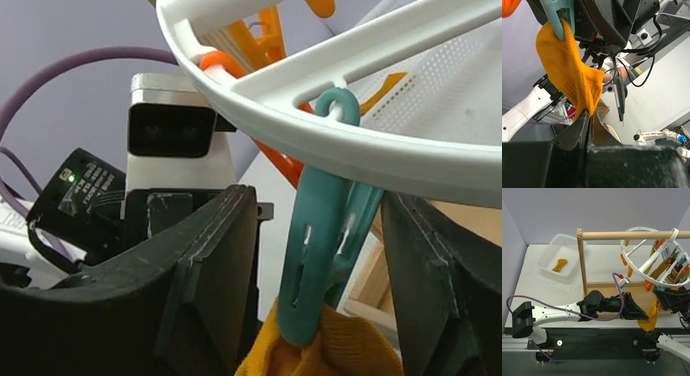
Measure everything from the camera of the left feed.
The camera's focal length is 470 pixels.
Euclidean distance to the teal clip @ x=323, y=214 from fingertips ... 1.8 centimeters
